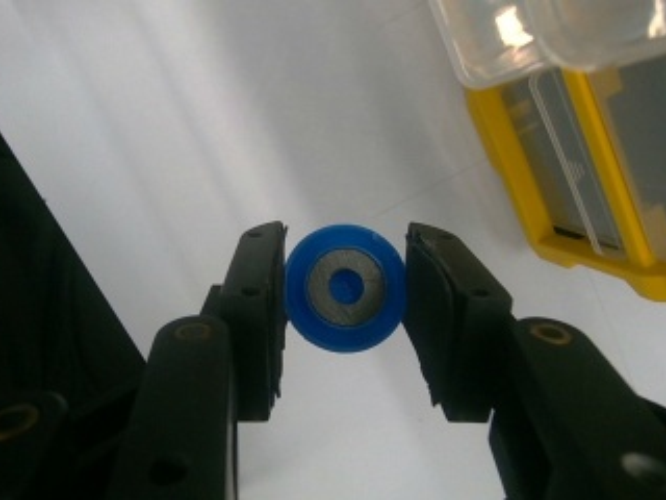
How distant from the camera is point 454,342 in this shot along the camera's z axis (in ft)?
0.254

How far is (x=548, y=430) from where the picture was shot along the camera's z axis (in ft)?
0.184

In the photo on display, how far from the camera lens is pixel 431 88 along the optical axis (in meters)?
0.333

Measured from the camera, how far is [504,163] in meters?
0.324

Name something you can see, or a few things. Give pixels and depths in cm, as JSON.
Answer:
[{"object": "blue disc", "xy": [346, 288], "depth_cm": 9.3}]

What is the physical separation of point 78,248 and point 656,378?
48.4 centimetres

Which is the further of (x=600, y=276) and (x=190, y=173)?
(x=600, y=276)

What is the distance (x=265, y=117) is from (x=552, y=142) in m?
0.189

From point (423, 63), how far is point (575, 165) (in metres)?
0.135

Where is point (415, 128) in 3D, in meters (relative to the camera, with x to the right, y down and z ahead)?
(0.060, -0.090, 0.337)

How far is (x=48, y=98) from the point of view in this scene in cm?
30.6

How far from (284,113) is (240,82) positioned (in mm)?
38

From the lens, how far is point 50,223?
0.354 metres

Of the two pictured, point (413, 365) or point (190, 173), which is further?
point (413, 365)

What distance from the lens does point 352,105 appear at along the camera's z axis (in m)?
0.330

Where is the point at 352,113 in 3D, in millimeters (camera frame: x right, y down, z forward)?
(14, -99, 331)

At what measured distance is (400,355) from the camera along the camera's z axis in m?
0.374

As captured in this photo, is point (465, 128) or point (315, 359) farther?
point (315, 359)
